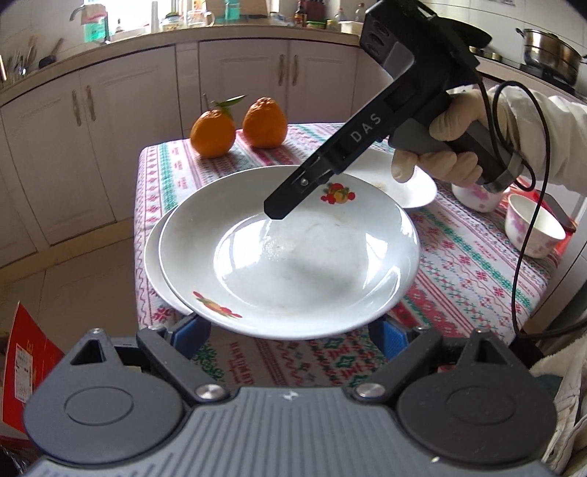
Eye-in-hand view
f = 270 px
Which one is deeper in the image, the spot at (517, 153) or the spot at (390, 181)?
spot at (390, 181)

Could you tell me how far apart the spot at (351, 42) and the spot at (321, 86) really are in cm? Leave out the unit.
27.2

The spot at (396, 144) or the spot at (321, 86): which one is farther away from the camera?
spot at (321, 86)

Roughly how far is the spot at (517, 153) from the spot at (390, 181) in the actual scene in cm? Leave out the unit.
23.7

